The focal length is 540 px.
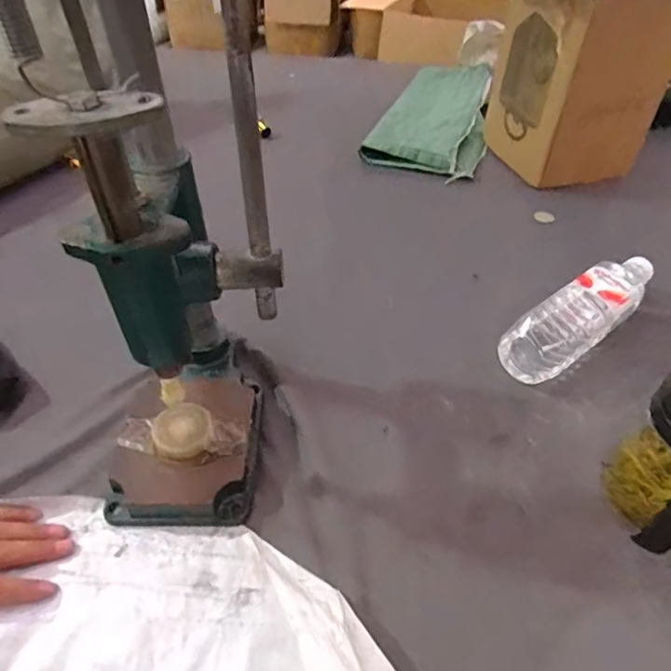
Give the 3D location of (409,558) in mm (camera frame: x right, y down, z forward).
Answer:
(59, 177, 433)

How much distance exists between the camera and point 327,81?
1.116m

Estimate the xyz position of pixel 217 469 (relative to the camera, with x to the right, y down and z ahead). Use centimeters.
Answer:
(-9.7, 11.0, 44.9)

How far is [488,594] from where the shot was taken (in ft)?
1.368

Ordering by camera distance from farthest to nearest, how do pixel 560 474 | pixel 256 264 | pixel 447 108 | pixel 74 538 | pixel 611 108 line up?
pixel 447 108 → pixel 611 108 → pixel 560 474 → pixel 74 538 → pixel 256 264

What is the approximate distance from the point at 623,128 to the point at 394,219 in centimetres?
34.1

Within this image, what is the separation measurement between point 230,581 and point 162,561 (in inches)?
2.23

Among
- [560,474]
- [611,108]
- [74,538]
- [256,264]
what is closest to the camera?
[256,264]

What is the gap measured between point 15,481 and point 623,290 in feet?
2.014

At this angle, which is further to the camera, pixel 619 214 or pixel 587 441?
pixel 619 214

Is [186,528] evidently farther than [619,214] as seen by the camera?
No

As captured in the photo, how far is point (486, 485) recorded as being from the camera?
48.1 centimetres

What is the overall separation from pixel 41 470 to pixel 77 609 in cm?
13.6

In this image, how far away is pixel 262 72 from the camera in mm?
1069

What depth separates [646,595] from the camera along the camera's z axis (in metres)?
0.409

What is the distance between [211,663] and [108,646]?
0.074 m

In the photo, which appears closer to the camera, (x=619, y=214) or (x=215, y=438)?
(x=215, y=438)

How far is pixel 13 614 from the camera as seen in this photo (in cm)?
39.2

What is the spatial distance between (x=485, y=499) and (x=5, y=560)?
383 mm

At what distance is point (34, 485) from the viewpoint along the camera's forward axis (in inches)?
18.28

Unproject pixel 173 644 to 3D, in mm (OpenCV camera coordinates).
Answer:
(-114, 218, 384)

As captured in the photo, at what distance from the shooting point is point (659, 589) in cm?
41.2

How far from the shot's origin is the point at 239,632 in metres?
0.385
